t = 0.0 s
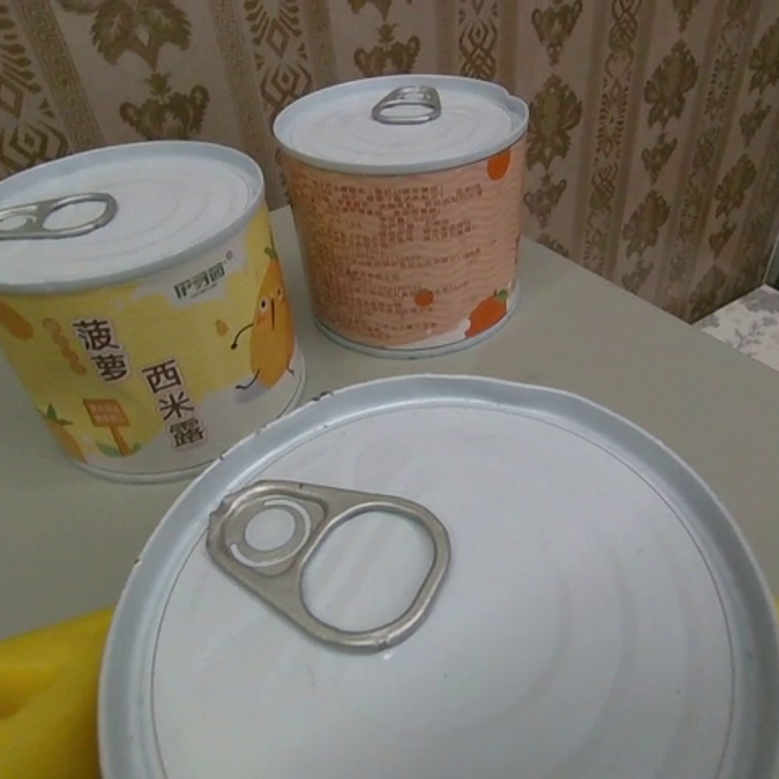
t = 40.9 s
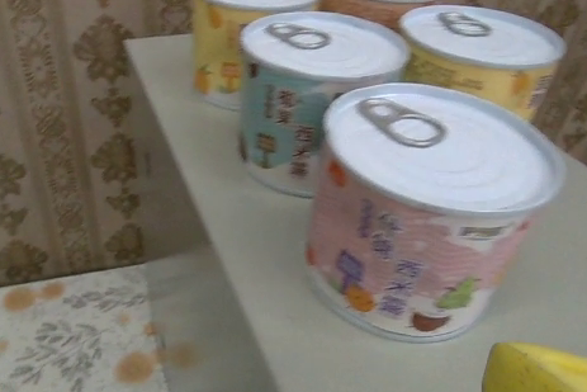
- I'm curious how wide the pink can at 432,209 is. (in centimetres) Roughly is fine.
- Approximately 7 cm
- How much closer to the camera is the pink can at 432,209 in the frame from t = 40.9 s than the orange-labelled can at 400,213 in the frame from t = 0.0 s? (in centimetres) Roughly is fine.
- 3 cm
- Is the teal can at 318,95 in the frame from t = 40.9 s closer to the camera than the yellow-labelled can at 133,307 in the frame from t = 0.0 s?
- No
